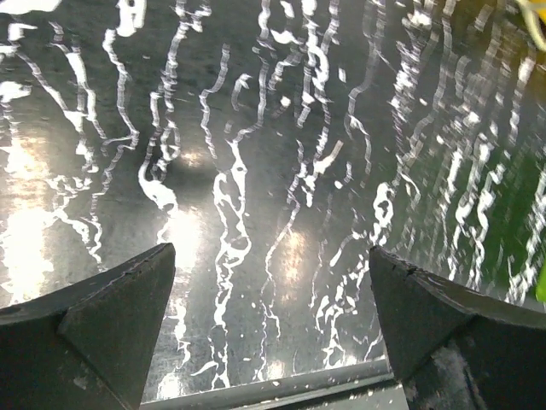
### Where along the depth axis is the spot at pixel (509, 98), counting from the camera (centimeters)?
Around 39.0 cm.

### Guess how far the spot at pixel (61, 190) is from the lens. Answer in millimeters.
That's 214 mm.

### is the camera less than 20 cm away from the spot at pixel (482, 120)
no

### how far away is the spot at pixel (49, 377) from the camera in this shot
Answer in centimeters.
The spot at pixel (49, 377) sits about 6.8 cm away.

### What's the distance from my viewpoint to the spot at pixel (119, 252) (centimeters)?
The depth is 23.7 cm.

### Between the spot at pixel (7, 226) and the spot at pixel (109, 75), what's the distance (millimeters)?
I'd say 114 mm.

